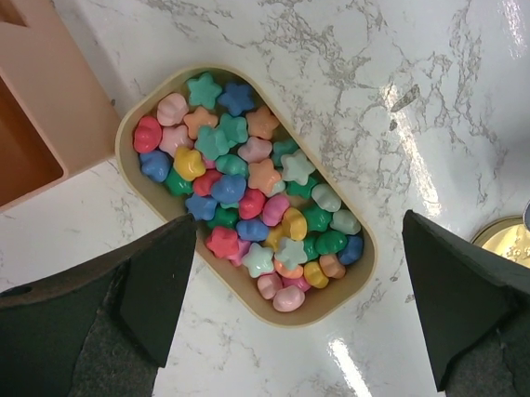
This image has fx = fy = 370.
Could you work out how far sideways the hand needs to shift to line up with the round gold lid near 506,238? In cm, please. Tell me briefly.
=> Looks like 16.7 cm to the right.
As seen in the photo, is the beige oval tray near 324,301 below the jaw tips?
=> Yes.
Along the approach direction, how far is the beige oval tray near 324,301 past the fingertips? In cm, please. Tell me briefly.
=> 2.0 cm.
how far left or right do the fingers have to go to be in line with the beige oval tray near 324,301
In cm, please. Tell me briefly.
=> Around 1.9 cm to the right.
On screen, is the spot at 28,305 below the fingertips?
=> Yes.
